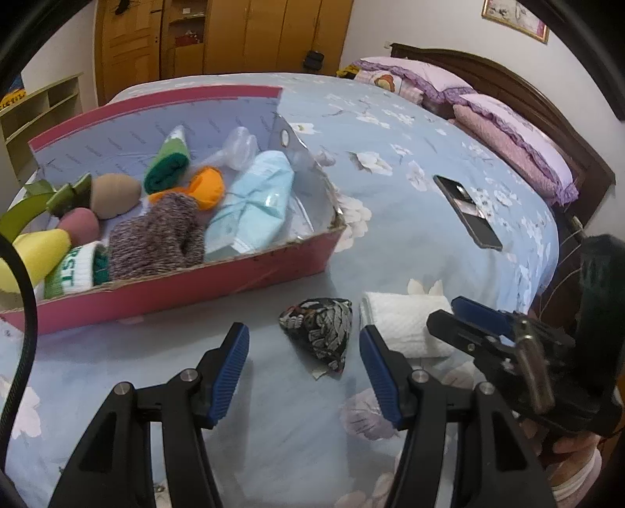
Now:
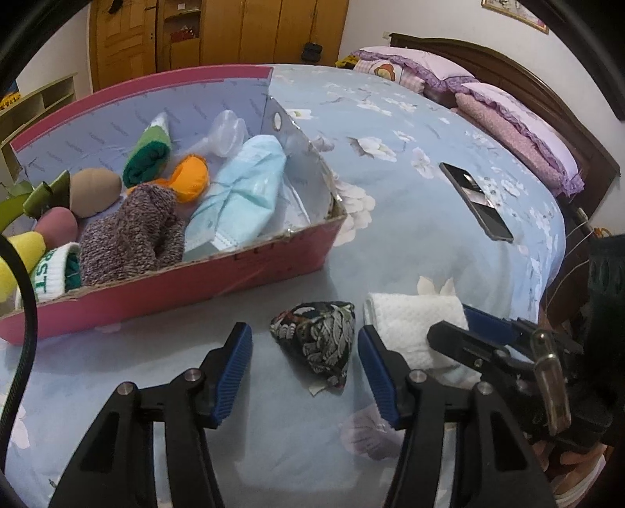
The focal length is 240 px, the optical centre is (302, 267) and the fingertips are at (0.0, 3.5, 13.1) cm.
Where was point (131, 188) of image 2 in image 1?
[153, 194]
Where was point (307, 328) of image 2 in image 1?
[314, 317]
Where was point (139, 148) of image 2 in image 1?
[161, 158]
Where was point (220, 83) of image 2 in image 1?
[234, 100]
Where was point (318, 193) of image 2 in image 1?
[322, 206]
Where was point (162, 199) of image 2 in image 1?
[186, 206]
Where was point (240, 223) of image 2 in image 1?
[255, 230]
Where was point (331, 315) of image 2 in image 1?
[332, 307]
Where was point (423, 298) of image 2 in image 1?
[414, 297]
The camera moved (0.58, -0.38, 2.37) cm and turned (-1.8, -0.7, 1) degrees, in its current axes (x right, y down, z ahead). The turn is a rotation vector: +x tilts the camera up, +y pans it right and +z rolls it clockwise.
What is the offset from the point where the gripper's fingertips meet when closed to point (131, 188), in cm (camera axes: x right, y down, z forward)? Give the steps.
Match in image 1: (153, 194)
Lens distortion: too large to triangulate
Estimated depth ≈ 13.7 cm
Right of the camera ≈ -12.6 cm
Down from the camera ≈ -5.8 cm
Offset = (right, down, depth) - fingertips = (-12.6, -5.8, 13.7) - (0.0, 3.5, 13.1) = (-12.6, -9.3, 0.6) cm
Between the fingers? no
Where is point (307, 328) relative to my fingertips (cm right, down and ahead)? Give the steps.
Match in image 1: (314, 317)
Lens distortion: small
With the camera's turn undone = (314, 317) rotated by (1.8, 0.7, -1) degrees = (318, 309)
Parallax in y = 309 - 328 = -19 px
Pixels from centre = 309 - 267 = 42 px
Depth = (focal length · move down - pixels from centre · move ahead) / parallax = (240 · (-0.38) - 42 · 2.37) / (-19) = (-91.2 - 99.54) / (-19) = -190.74 / (-19) = 10.0 cm
Right of the camera = (x - centre x) · depth / focal length = (307 - 302) · 10.0 / 240 = 0.2 cm
Down from the camera = (y - centre y) · depth / focal length = (328 - 267) · 10.0 / 240 = 2.5 cm
Offset = (right, down, depth) - fingertips = (0.2, 2.5, 10.0) - (0.0, 3.5, 13.1) = (0.2, -1.0, -3.1) cm
Between the fingers? maybe
